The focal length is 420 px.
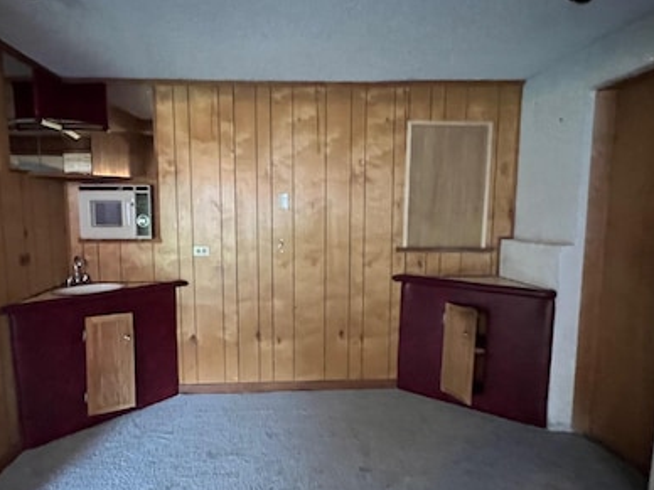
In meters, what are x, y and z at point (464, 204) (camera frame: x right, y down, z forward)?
(0.97, -0.28, 3.15)

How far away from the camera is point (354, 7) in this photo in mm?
1877

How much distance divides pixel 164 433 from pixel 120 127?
2068 millimetres

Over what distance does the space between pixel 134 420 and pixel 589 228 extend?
9.70 feet

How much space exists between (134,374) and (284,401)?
1028 millimetres

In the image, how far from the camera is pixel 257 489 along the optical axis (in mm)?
1910

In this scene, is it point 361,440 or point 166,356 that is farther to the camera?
point 166,356

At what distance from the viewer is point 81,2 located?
172cm

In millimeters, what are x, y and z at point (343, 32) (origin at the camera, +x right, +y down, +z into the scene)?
(63, -1044, 2147)

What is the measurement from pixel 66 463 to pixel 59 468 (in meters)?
0.05

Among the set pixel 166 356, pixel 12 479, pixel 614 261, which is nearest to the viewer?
pixel 12 479

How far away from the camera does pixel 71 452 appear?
2.14 meters

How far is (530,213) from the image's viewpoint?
2.94 m

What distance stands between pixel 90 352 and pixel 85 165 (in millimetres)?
1350

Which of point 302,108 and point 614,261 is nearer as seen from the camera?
point 614,261

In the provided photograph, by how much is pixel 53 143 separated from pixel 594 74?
3581 millimetres

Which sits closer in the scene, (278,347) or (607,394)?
(607,394)

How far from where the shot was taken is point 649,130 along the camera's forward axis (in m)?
2.22

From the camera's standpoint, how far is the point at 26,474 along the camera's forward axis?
193 centimetres

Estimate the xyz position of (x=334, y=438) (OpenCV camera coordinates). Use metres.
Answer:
(0.03, 1.14, 2.38)

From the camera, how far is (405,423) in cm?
260

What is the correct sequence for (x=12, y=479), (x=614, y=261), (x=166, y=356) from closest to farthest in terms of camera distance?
(x=12, y=479), (x=614, y=261), (x=166, y=356)

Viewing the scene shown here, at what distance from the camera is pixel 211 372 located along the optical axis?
298cm
